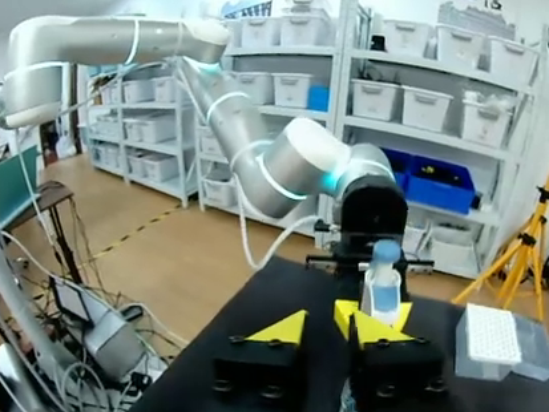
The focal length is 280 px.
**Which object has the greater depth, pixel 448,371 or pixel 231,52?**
Pixel 231,52

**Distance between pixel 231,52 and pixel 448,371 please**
2.144 m

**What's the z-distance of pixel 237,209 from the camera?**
2.301 m

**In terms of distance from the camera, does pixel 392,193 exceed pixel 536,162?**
No

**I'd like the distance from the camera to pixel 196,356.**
0.409 m

